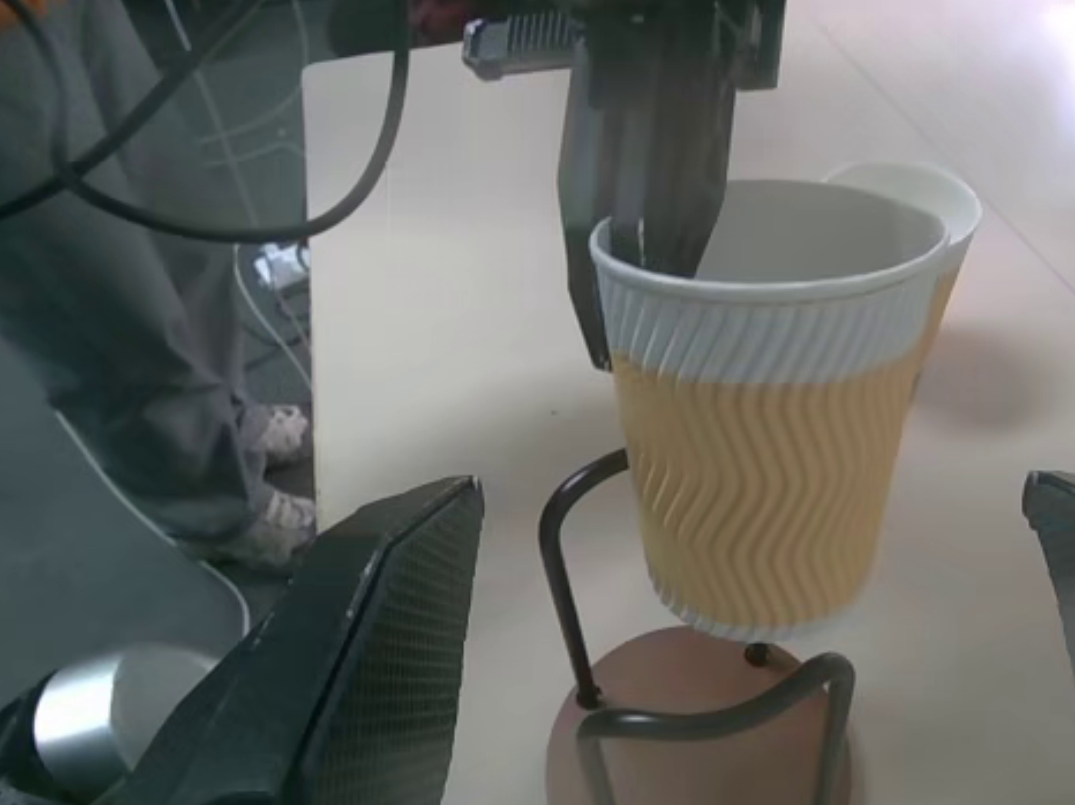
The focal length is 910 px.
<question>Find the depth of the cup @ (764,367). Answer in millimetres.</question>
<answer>about 163 millimetres</answer>
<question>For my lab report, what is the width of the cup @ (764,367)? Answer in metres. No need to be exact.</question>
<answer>about 0.06 metres</answer>
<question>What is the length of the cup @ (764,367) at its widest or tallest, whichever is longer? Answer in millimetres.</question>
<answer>about 103 millimetres</answer>
